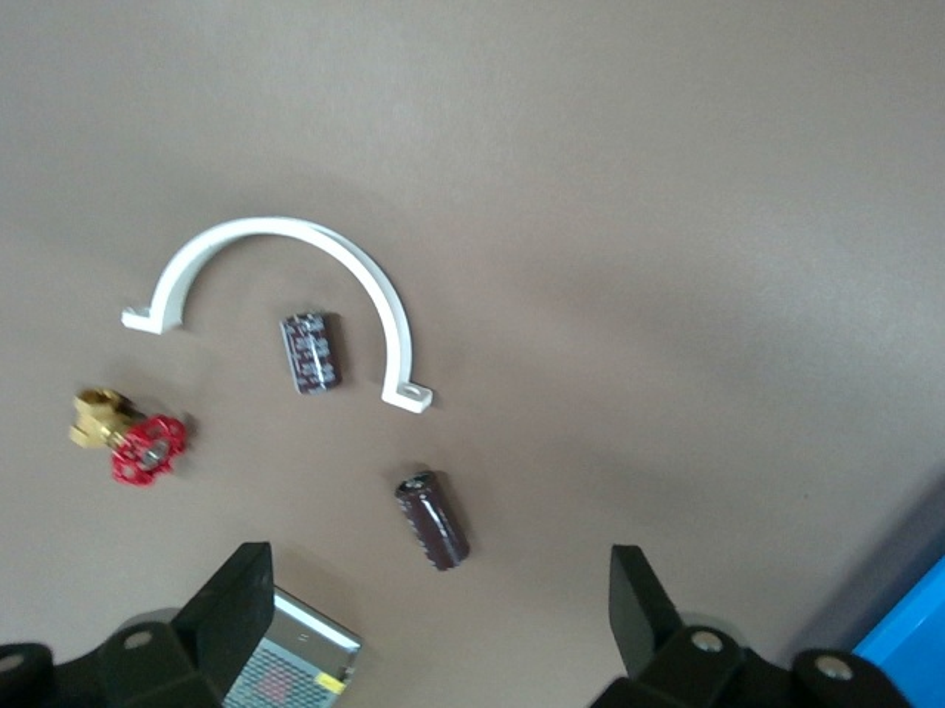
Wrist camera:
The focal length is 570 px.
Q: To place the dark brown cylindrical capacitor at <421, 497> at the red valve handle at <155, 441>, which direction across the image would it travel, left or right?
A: left
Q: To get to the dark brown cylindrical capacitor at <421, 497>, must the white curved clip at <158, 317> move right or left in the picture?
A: right
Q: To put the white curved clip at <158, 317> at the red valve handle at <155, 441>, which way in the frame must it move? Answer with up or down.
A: down
